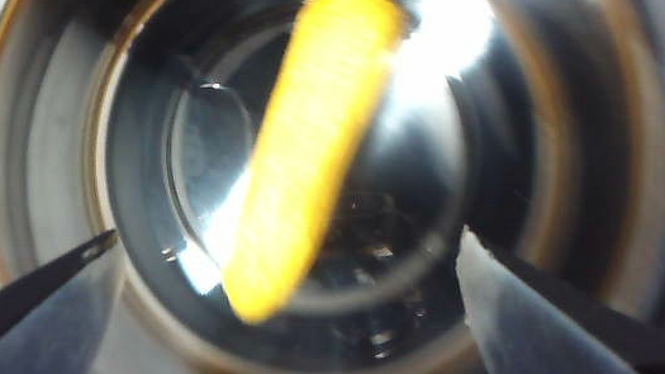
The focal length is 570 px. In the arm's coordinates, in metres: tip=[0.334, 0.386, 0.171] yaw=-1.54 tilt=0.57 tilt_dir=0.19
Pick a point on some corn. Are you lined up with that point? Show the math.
Corn: at (350, 24)
Spot straight below the gripper: (308, 245)
Error right in the picture ≈ 0.015 m
Error up in the picture ≈ 0.079 m
Picture right, in the arm's axes = (cos(yaw), sin(yaw)) = (cos(-1.54), sin(-1.54)) = (0.031, -1.000)
Picture up, in the arm's axes = (-sin(yaw), cos(yaw)) = (1.000, 0.031)
Move = error right × picture right + error up × picture up = 0.015 × (0.031, -1.000) + 0.079 × (1.000, 0.031) = (0.079, -0.013) m
New position = tip + move = (0.334, 0.386) + (0.079, -0.013) = (0.413, 0.373) m
Length of the move = √(0.079² + (-0.013)²) = 0.080 m
Lined up (within 0.02 m)? 0.080 ≥ 0.02, so no
